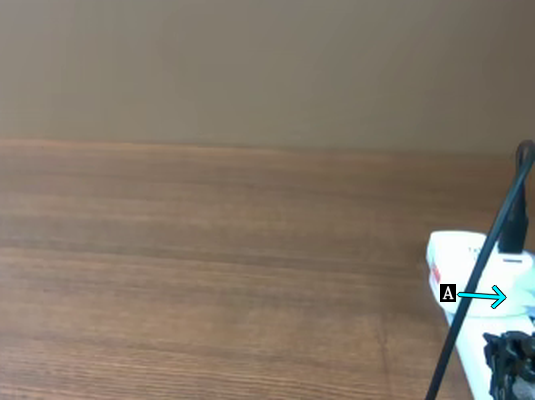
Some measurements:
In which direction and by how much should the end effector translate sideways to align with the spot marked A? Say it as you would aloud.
right sixteen centimetres

